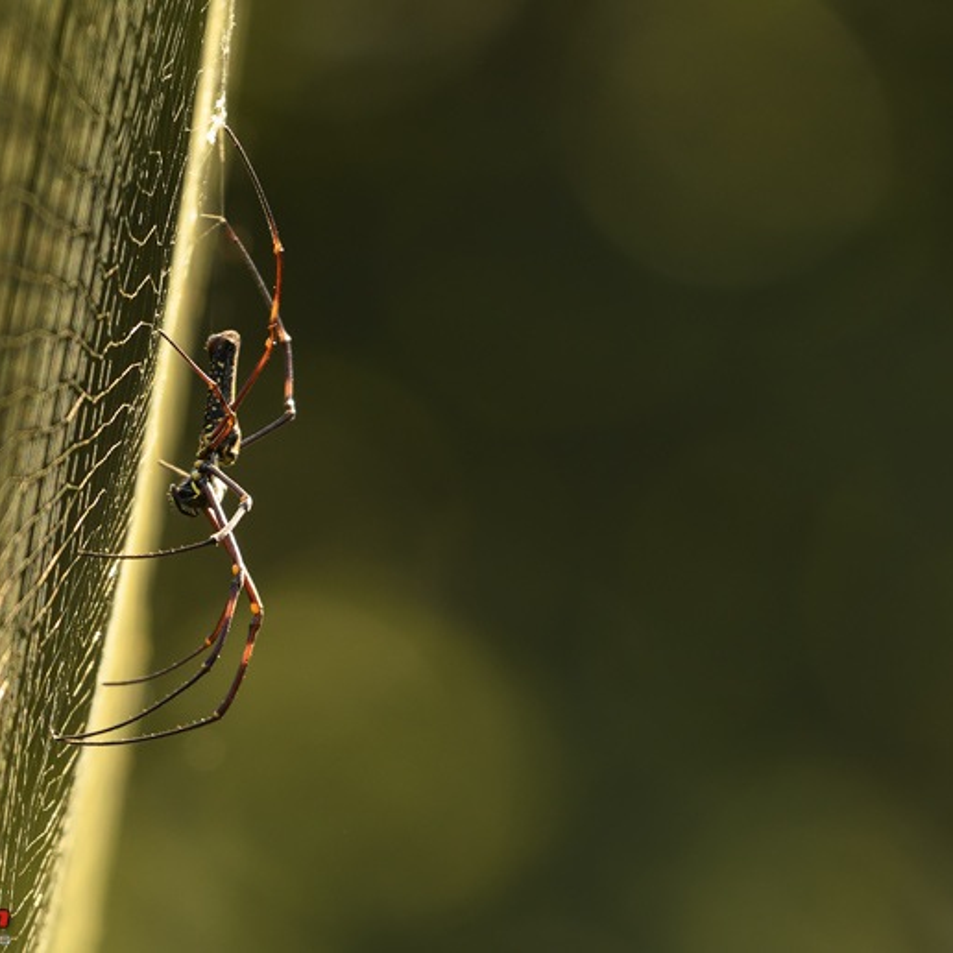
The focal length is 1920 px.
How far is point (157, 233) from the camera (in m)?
0.37
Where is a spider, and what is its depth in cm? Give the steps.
Pixel: (217, 486)
Edge pixels: (167, 735), (239, 143)
Span in pixels = sqrt((239 - 167)**2 + (735 - 143)**2) = 596 px
True span ~ 14.0 cm
Depth = focal length * true span / span in pixels = 1920 * 14.0 / 596 = 45.1 cm
